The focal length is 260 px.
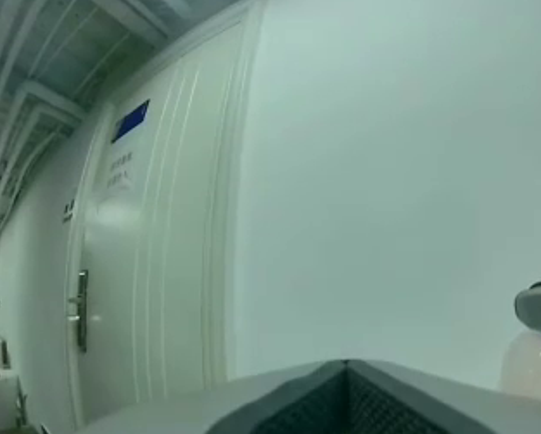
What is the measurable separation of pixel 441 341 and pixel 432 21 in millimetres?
589

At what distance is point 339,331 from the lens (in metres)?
0.35

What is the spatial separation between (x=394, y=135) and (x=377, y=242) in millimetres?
179

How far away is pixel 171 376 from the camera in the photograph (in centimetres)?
53.8

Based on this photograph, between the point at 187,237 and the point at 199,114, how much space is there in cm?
33.2

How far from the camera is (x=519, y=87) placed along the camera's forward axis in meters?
0.27

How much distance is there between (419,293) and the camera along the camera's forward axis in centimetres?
29.8

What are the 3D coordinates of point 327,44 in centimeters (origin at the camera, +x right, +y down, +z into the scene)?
(10.6, -38.7, 52.0)

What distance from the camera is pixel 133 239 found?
0.74 meters

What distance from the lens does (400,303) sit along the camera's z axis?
0.31 meters

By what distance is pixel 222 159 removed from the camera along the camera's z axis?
23.22 inches

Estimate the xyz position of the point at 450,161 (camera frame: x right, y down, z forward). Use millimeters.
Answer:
(255, -87, 316)

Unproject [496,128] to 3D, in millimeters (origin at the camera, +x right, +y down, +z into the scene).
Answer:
(325, -143, 285)

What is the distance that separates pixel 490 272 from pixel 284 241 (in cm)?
31.9

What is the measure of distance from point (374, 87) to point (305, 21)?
32.8 centimetres

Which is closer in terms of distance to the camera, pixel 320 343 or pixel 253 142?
pixel 320 343

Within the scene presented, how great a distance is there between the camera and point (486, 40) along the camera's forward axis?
0.32 meters

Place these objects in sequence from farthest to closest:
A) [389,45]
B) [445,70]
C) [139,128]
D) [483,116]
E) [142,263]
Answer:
1. [139,128]
2. [142,263]
3. [389,45]
4. [445,70]
5. [483,116]

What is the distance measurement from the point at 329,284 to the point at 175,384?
43.4 centimetres

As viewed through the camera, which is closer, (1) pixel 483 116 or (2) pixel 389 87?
(1) pixel 483 116

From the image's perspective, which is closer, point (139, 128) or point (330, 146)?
point (330, 146)

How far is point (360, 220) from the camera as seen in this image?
14.72 inches

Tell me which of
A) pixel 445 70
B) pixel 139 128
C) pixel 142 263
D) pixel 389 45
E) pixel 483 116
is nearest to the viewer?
pixel 483 116
